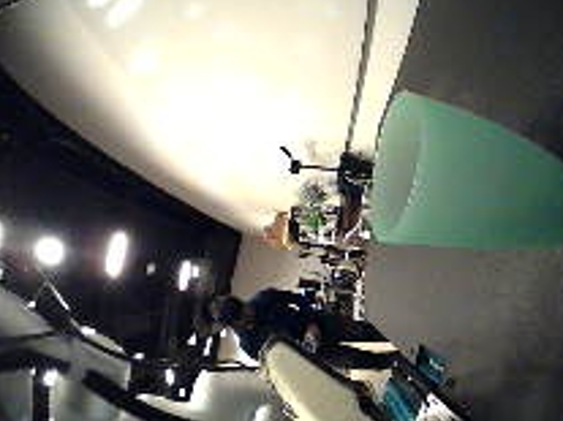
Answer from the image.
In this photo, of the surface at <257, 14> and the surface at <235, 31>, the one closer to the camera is the surface at <257, 14>.
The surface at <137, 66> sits 87.1 cm from the camera.
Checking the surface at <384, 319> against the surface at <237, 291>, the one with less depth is the surface at <384, 319>.
